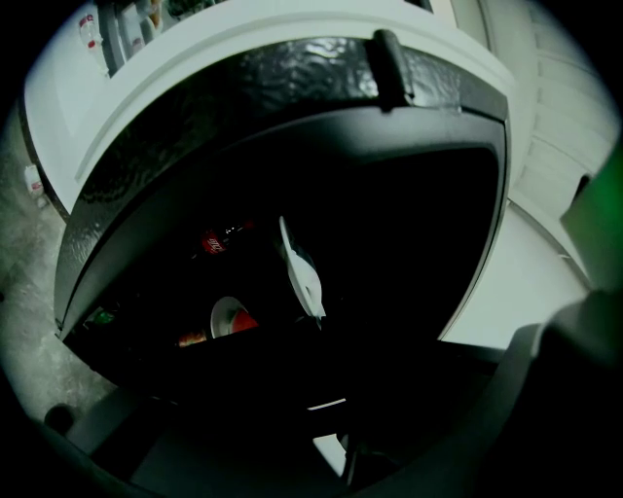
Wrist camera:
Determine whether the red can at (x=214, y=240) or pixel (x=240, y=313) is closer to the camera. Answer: the red can at (x=214, y=240)
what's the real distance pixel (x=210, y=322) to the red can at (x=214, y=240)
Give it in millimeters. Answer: 147 mm
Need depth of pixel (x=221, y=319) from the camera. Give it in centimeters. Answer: 24.4 cm
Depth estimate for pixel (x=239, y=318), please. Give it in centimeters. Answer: 26.8 cm
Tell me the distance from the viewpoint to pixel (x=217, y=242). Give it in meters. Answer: 0.207 m
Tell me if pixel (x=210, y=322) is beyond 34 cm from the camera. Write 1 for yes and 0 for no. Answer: 0
